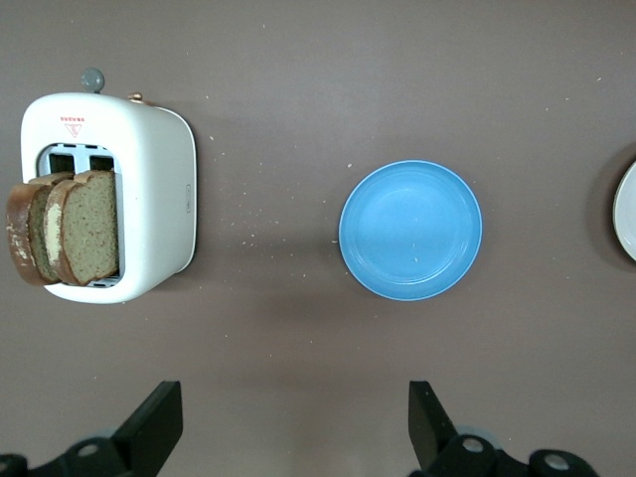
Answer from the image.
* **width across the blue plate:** 8 in.
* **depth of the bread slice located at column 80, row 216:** 14 in.
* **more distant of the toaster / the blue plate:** The blue plate.
